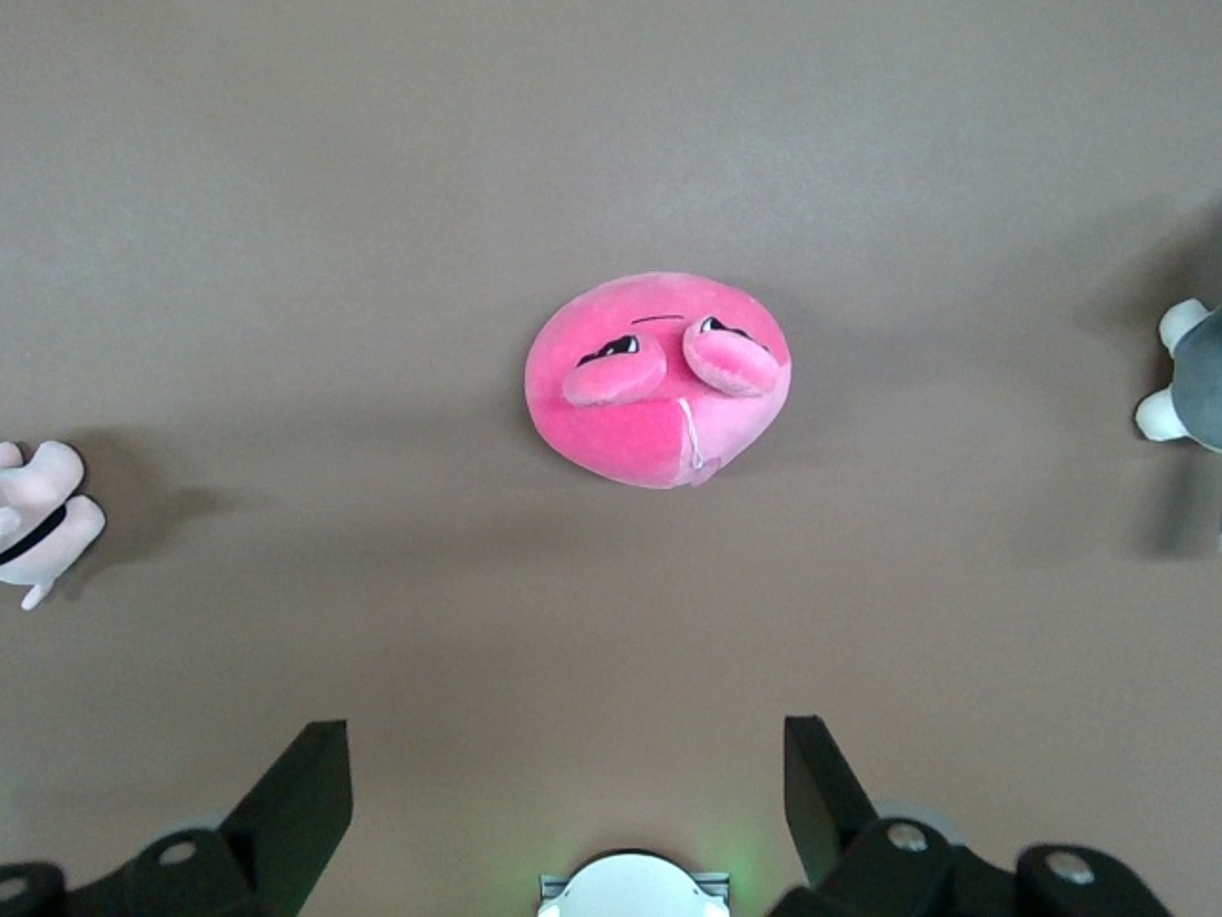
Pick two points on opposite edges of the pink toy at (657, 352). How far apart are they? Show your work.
Physical size ≈ 14.7 cm
Endpoints: (657, 274), (657, 488)
Size in the image = 488 − 274 = 214 px
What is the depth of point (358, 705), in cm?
68.8
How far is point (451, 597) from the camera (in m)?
0.660
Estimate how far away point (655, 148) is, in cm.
56.9
